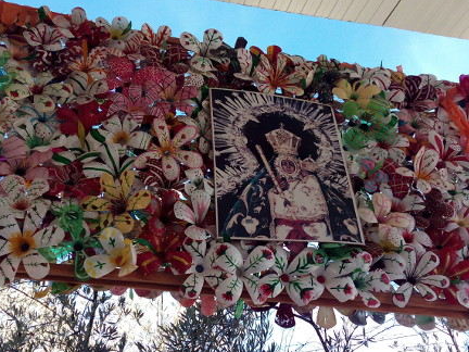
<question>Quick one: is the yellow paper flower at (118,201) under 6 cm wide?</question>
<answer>No.</answer>
